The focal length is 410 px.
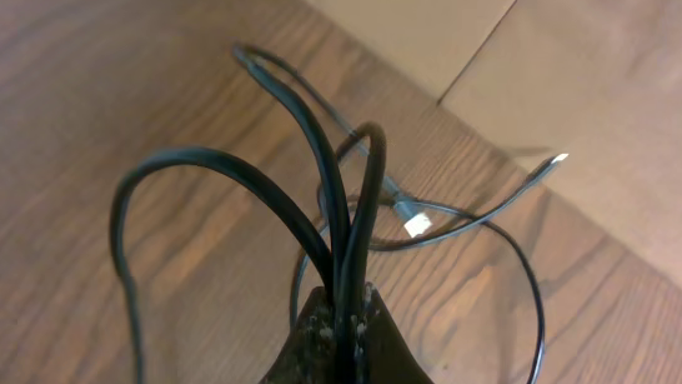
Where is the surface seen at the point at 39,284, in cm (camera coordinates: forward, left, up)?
(27.9, 21.1, -6.5)

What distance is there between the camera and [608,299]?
0.34 meters

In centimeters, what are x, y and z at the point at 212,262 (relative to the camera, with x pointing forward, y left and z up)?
(30.2, 9.5, -5.2)

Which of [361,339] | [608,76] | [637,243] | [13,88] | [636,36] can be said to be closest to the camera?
[361,339]

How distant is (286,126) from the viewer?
0.34 m

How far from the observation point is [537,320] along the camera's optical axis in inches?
12.84

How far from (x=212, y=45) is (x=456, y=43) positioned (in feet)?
0.69

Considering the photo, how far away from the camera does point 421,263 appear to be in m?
0.33

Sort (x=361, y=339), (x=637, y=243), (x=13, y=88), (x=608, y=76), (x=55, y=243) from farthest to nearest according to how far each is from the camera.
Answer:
(x=637, y=243) > (x=13, y=88) > (x=55, y=243) > (x=608, y=76) > (x=361, y=339)

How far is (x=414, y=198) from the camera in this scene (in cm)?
34.1

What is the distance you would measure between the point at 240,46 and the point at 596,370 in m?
0.40

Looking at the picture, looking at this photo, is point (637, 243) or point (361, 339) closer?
point (361, 339)

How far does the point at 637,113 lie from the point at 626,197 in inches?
3.66

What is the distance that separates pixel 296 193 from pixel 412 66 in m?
0.15

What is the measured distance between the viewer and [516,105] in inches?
12.35

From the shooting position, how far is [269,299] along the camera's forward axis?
30.0cm

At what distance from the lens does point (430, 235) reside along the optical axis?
0.33 metres

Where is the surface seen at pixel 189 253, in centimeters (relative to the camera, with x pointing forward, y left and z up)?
(30.1, 11.3, -4.5)

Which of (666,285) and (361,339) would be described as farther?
(666,285)

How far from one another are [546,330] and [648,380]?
89 millimetres

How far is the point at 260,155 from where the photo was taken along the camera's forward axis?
1.086 ft

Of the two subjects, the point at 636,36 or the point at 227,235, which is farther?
the point at 227,235

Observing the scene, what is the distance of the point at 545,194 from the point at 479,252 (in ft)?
0.28
